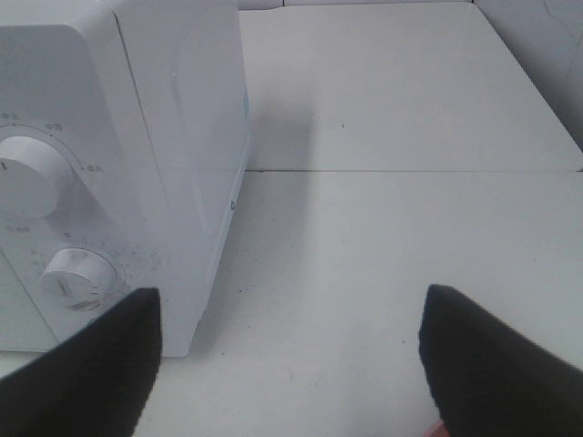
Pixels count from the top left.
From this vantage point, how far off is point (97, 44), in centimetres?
The camera is separated from point (97, 44) by 19.3 centimetres.
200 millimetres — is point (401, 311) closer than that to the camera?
No.
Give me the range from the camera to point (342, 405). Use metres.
The estimated depth of point (342, 405) from the camera is 0.313 metres.
